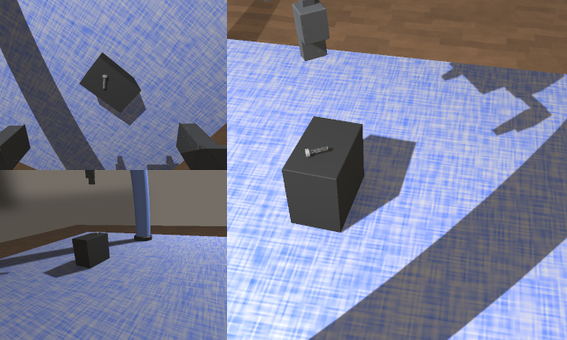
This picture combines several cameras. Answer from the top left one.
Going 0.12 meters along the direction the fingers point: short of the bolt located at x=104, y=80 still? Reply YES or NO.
YES.
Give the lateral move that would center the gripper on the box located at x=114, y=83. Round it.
0.01 meters to the right.
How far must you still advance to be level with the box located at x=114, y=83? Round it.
0.16 meters.
